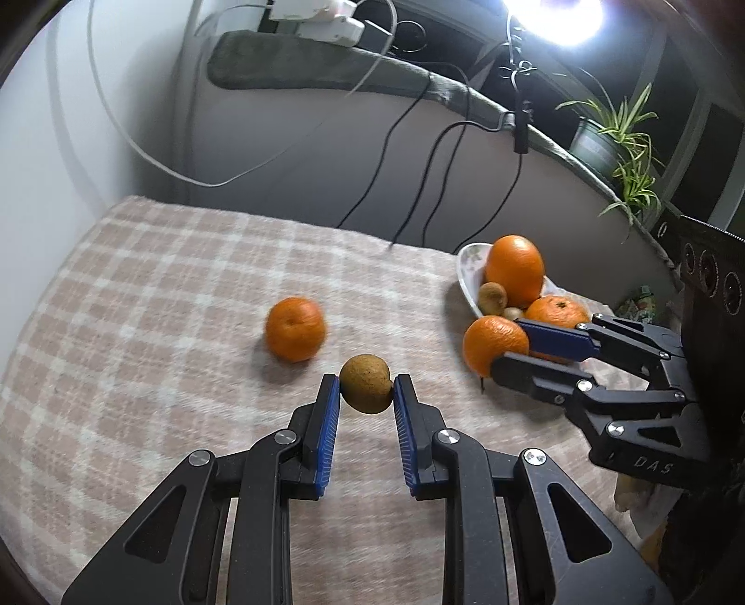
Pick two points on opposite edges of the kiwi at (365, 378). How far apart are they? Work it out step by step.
Physical span ≈ 2.6 cm
Opposite edges: (365, 353), (365, 413)
Apparent span = 413 - 353 = 60 px
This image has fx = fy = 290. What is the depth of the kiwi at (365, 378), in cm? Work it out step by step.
Depth = focal length * physical span / apparent span = 290 * 2.6 / 60 = 12.6 cm
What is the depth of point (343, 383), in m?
0.12
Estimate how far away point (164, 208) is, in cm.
22.4
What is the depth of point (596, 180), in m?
0.37
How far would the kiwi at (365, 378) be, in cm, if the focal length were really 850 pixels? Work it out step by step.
Depth = focal length * physical span / apparent span = 850 * 2.6 / 60 = 36.8 cm
